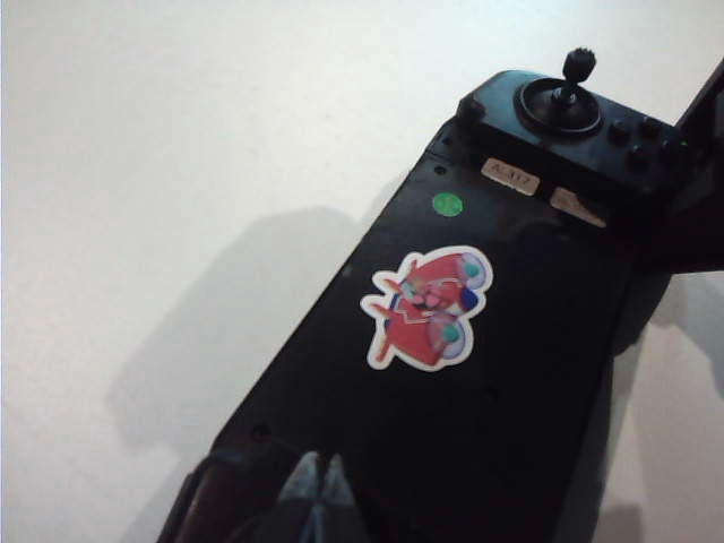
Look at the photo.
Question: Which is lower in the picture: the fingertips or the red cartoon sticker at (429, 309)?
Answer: the fingertips

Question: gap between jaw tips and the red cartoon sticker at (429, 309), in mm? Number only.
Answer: 64

